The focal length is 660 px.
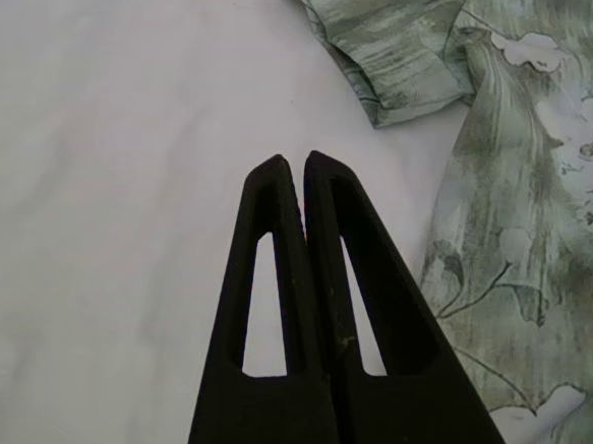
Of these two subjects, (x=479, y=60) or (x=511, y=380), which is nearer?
(x=511, y=380)

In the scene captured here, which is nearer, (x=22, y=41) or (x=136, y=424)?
(x=136, y=424)

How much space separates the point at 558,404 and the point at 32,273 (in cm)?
24.2

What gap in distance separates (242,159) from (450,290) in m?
0.123

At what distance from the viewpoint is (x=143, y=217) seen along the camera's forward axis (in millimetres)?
328

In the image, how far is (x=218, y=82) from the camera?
36.9 centimetres

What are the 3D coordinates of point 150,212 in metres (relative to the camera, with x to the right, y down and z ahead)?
(-0.074, -0.005, 0.329)

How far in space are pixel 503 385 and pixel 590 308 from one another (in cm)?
5.3

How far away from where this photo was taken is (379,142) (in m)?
0.356

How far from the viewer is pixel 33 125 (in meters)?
0.348

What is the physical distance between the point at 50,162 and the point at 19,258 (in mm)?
56

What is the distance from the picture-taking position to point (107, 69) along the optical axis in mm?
368

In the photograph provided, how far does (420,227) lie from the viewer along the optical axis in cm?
33.1

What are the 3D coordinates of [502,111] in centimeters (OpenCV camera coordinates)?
(10.1, -5.5, 33.3)

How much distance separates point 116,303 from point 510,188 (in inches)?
7.70

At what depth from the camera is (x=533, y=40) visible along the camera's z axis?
0.384 meters

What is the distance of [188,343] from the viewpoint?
0.304 metres

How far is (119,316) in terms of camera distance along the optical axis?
1.004 ft

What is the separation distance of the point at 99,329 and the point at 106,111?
0.123 metres

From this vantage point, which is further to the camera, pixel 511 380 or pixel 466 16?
pixel 466 16

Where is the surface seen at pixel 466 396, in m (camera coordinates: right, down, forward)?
(0.020, 0.021, 0.081)
